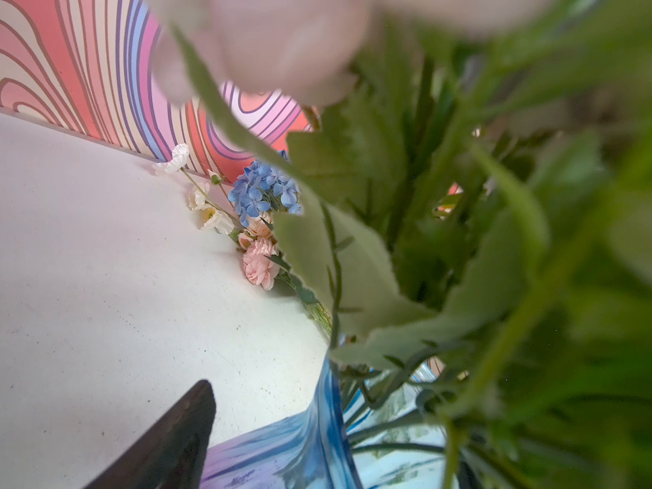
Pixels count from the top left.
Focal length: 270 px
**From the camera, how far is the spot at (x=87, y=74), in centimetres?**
37.0

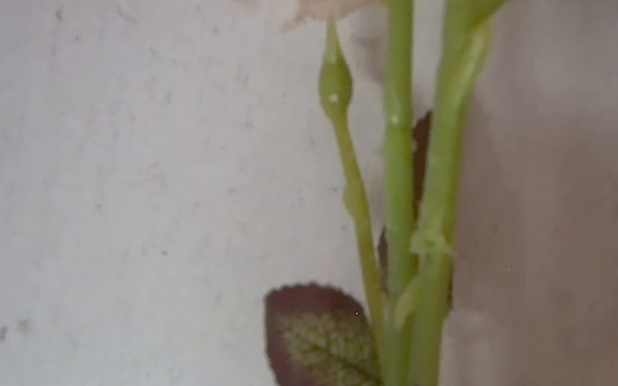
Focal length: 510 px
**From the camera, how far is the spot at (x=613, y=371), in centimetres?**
8.4

